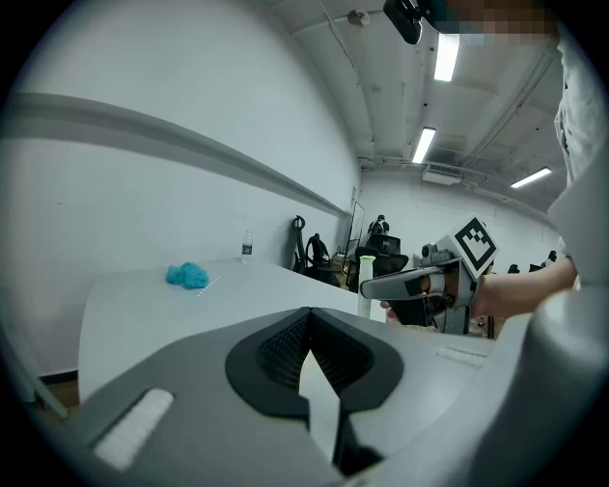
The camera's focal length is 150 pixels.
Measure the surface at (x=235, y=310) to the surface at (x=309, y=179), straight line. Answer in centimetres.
158.0
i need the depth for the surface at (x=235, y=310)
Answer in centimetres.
45.4
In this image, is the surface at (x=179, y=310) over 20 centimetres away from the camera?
Yes
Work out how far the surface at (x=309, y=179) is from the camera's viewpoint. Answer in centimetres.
164.8
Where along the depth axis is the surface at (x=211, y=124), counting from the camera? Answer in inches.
23.8
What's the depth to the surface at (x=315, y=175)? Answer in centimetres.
174.5
